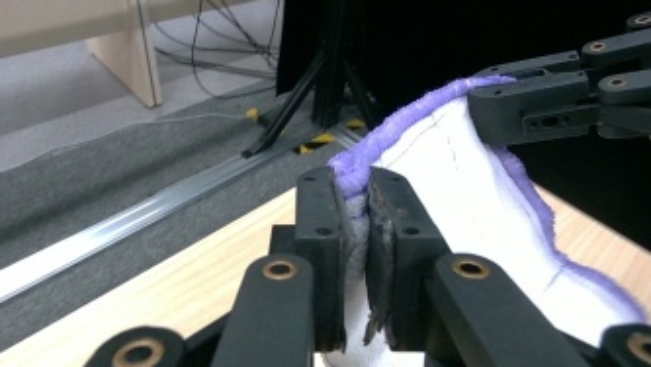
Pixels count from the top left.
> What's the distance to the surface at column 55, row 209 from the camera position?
~119.7 centimeters
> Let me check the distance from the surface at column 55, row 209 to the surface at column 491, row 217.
~134.9 centimeters
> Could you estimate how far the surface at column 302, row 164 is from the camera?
~147.3 centimeters
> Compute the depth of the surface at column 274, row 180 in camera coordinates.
~141.0 centimeters
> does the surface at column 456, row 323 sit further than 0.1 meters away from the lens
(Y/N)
N
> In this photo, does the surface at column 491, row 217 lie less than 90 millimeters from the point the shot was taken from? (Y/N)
N
